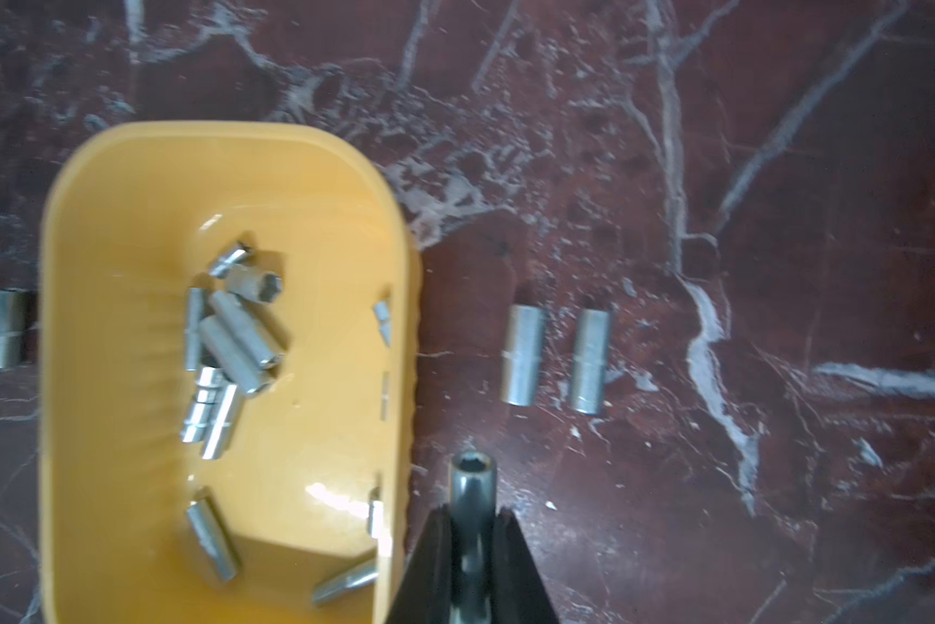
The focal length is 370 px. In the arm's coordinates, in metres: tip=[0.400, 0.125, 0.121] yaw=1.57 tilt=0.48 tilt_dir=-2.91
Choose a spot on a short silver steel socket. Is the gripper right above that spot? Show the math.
Short silver steel socket: at (521, 355)
Spot straight below the gripper: (470, 528)
Offset right in the picture ≈ 0.015 m
Offset up in the picture ≈ 0.035 m
Picture right, in the arm's axes = (cos(yaw), sin(yaw)) = (cos(1.57), sin(1.57)) = (0.001, 1.000)
Picture up, in the arm's axes = (-sin(yaw), cos(yaw)) = (-1.000, 0.001)
Move = offset right × picture right + offset up × picture up = 0.015 × (0.001, 1.000) + 0.035 × (-1.000, 0.001) = (-0.035, 0.015) m
Goal = tip + move = (0.400, 0.125) + (-0.035, 0.015) = (0.365, 0.140) m
Distance to move = √((-0.035)² + 0.015²) = 0.038 m
Lined up (within 0.02 m)? 0.038 ≥ 0.02, so no
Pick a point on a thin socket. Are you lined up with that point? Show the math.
Thin socket: at (236, 363)
Spot straight below the gripper: (470, 528)
Offset right in the picture ≈ -0.141 m
Offset up in the picture ≈ 0.027 m
Picture right, in the arm's axes = (cos(yaw), sin(yaw)) = (cos(1.57), sin(1.57)) = (0.001, 1.000)
Picture up, in the arm's axes = (-sin(yaw), cos(yaw)) = (-1.000, 0.001)
Move = offset right × picture right + offset up × picture up = -0.141 × (0.001, 1.000) + 0.027 × (-1.000, 0.001) = (-0.027, -0.141) m
Goal = tip + move = (0.400, 0.125) + (-0.027, -0.141) = (0.373, -0.016) m
Distance to move = √((-0.027)² + (-0.141)²) = 0.144 m
Lined up (within 0.02 m)? 0.144 ≥ 0.02, so no
